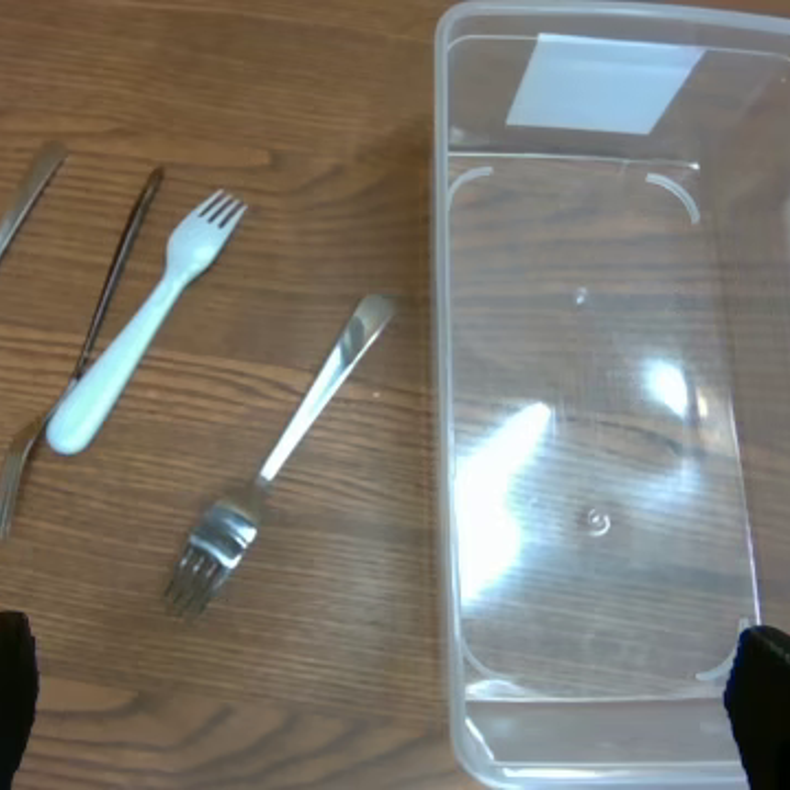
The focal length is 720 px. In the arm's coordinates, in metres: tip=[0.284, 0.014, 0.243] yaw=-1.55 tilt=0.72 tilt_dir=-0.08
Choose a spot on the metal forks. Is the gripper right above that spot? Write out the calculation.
Metal forks: at (255, 494)
Spot straight below the gripper: (335, 605)
Error right in the picture ≈ -0.040 m
Error up in the picture ≈ 0.052 m
Picture right, in the arm's axes = (cos(yaw), sin(yaw)) = (cos(-1.55), sin(-1.55)) = (0.021, -1.000)
Picture up, in the arm's axes = (-sin(yaw), cos(yaw)) = (1.000, 0.021)
Move = error right × picture right + error up × picture up = -0.040 × (0.021, -1.000) + 0.052 × (1.000, 0.021) = (0.051, 0.041) m
Goal = tip + move = (0.284, 0.014) + (0.051, 0.041) = (0.335, 0.055) m
Distance to move = √(0.051² + 0.041²) = 0.065 m
Lined up (within 0.02 m)? 0.065 ≥ 0.02, so no
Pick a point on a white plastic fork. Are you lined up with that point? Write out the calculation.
White plastic fork: at (145, 319)
Spot straight below the gripper: (335, 605)
Error right in the picture ≈ -0.100 m
Error up in the picture ≈ 0.138 m
Picture right, in the arm's axes = (cos(yaw), sin(yaw)) = (cos(-1.55), sin(-1.55)) = (0.021, -1.000)
Picture up, in the arm's axes = (-sin(yaw), cos(yaw)) = (1.000, 0.021)
Move = error right × picture right + error up × picture up = -0.100 × (0.021, -1.000) + 0.138 × (1.000, 0.021) = (0.136, 0.103) m
Goal = tip + move = (0.284, 0.014) + (0.136, 0.103) = (0.420, 0.117) m
Distance to move = √(0.136² + 0.103²) = 0.171 m
Lined up (within 0.02 m)? 0.171 ≥ 0.02, so no
